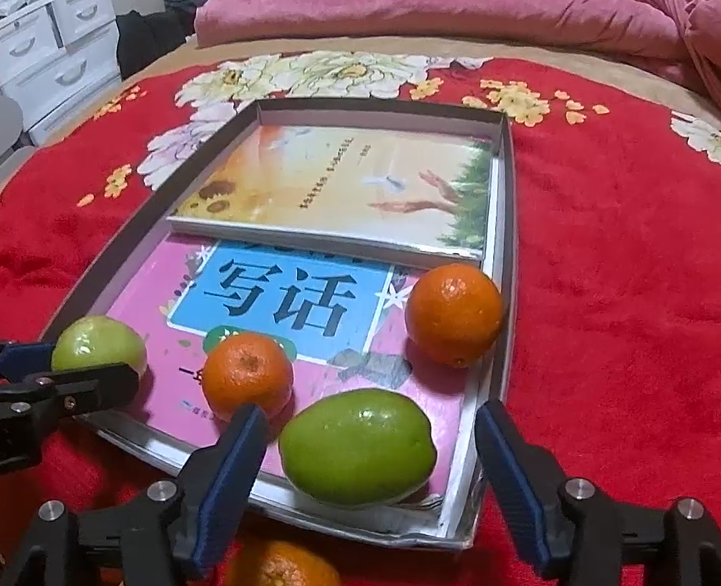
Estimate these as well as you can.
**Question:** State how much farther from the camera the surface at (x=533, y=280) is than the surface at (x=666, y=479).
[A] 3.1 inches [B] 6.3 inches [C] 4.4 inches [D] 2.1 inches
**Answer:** [A]

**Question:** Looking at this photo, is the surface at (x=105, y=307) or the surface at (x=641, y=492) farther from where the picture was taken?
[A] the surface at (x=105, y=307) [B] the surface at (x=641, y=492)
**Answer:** [A]

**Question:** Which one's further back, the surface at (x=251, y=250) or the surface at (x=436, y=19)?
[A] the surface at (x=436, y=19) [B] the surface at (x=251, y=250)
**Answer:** [A]

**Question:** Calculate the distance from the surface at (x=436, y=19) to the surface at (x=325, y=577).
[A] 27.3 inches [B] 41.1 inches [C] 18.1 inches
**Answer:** [A]

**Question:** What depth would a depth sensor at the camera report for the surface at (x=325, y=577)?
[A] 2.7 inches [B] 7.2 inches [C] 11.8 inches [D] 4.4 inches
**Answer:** [D]

